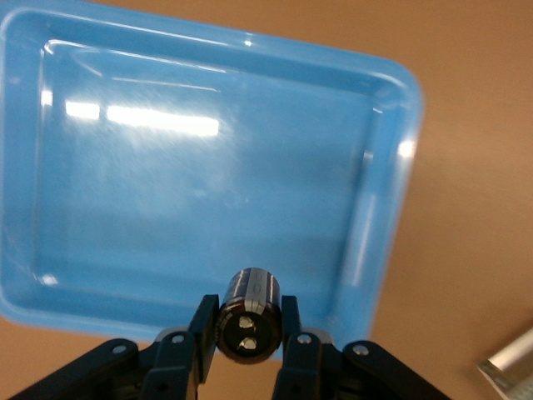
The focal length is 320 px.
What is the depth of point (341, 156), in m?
0.289
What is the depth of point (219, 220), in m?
0.296
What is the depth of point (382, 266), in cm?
28.0
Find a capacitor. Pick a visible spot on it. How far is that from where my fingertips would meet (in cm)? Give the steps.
Where the fingertips would meet: pixel (248, 325), depth ~ 16.4 cm
Capacitor: pixel (248, 324), depth ~ 13.6 cm
Ahead = object depth - fingertip depth = 13.6 - 16.4 = -2.8 cm
Right of the fingertips ~ 0.2 cm
Down from the fingertips ~ -1.1 cm
Distance = sqrt(ahead**2 + right**2 + down**2) = sqrt((-2.8)**2 + 0.2**2 + (-1.1)**2) = 3.0 cm
